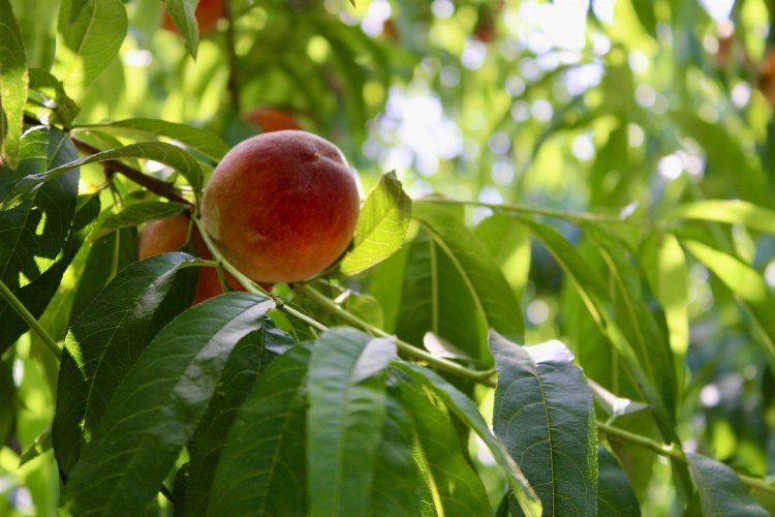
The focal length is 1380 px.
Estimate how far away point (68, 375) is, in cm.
53.2
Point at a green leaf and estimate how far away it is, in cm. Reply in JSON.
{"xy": [605, 316], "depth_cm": 72.7}
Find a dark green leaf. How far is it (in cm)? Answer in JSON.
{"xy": [110, 346], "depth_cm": 53.6}
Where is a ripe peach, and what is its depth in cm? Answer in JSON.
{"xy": [282, 205], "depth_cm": 61.7}
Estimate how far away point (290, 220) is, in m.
0.62
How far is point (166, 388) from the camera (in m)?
0.48
